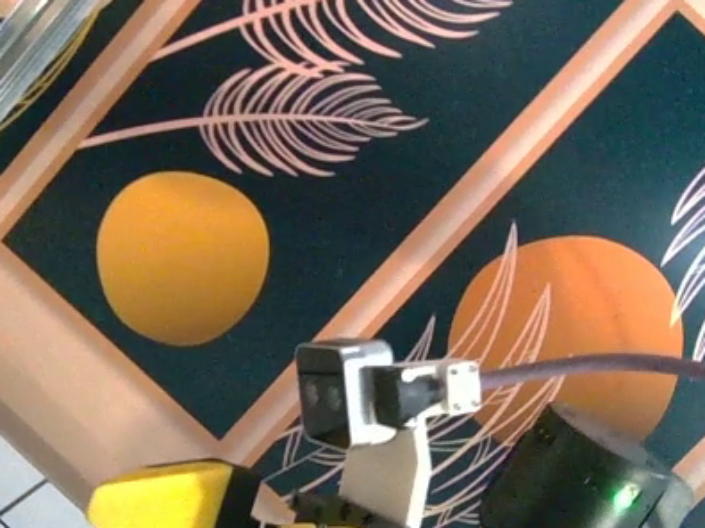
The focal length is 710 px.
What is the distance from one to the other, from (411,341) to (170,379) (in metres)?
0.250

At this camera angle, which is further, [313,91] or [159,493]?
[313,91]

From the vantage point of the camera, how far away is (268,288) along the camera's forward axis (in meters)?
0.710

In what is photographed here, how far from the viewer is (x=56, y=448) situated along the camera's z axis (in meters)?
0.716

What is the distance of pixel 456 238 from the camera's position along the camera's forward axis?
2.315 feet

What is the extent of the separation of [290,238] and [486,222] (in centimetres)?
19.4

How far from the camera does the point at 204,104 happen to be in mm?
705

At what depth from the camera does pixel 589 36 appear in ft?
2.286

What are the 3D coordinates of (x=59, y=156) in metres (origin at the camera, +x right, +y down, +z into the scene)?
(-0.298, -0.110, 0.708)

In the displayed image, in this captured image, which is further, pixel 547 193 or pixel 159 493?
pixel 547 193

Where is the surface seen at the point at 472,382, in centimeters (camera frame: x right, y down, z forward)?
(5.1, 5.1, 30.4)

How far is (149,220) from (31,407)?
0.772 ft

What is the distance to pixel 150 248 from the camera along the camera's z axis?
0.710 m

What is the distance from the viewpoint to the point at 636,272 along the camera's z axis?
2.308ft

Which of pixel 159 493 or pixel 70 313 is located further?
pixel 70 313

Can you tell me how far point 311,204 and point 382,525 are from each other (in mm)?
484

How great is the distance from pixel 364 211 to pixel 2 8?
1.288ft

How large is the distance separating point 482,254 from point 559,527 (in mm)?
446

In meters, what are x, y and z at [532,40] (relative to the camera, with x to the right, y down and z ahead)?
(0.171, -0.213, 0.698)

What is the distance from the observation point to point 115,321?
28.04 inches

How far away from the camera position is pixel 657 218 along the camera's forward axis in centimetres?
70.1
